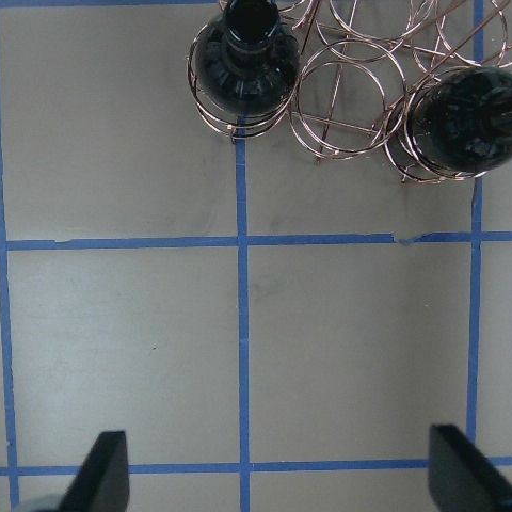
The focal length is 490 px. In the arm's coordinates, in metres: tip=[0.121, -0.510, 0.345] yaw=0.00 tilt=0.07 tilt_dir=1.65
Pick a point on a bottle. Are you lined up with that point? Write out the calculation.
Bottle: pixel (246, 50)
Where the gripper would land: (253, 304)
Gap right in the image ≈ -0.006 m
Gap up in the image ≈ 0.159 m
Image right, in the arm's axes = (cos(yaw), sin(yaw)) = (cos(0.00), sin(0.00)) = (1.000, 0.000)
Image up, in the arm's axes = (-sin(yaw), cos(yaw)) = (0.000, 1.000)
Move = gap right · image right + gap up · image up = -0.006 · (1.000, 0.000) + 0.159 · (0.000, 1.000) = (-0.006, 0.159) m
Goal = tip + move = (0.121, -0.510) + (-0.006, 0.159) = (0.115, -0.351) m
Distance to move = √((-0.006)² + 0.159²) = 0.159 m
Lined up (within 0.02 m)? 0.159 ≥ 0.02, so no
